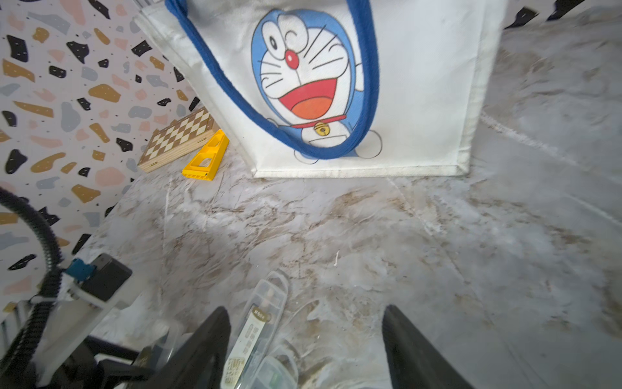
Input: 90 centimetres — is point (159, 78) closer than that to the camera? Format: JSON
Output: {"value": true}
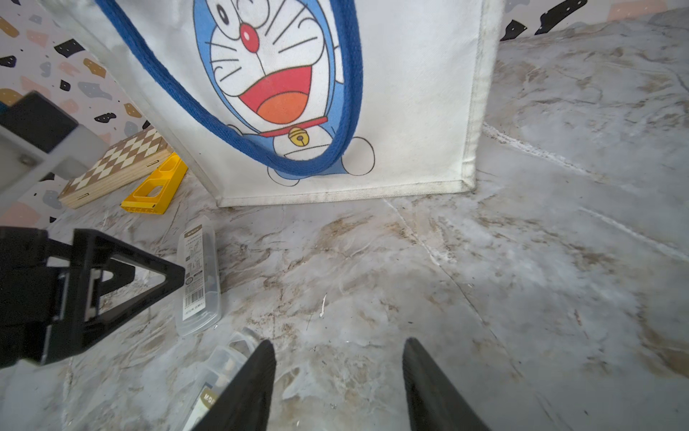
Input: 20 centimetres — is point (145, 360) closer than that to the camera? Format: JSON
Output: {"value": false}
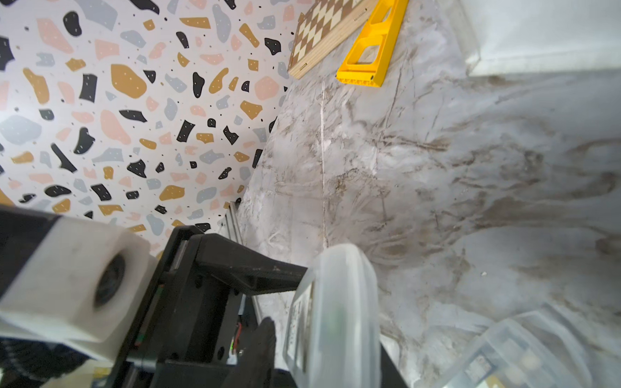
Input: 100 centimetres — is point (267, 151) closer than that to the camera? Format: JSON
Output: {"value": true}
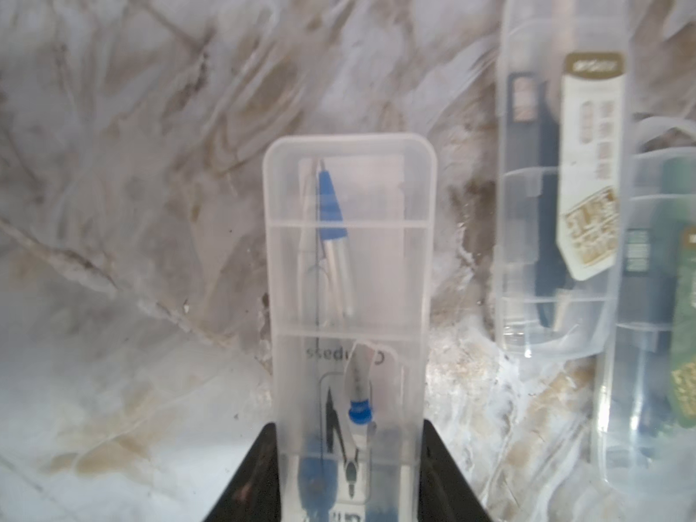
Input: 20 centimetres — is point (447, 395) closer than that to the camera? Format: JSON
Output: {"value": true}
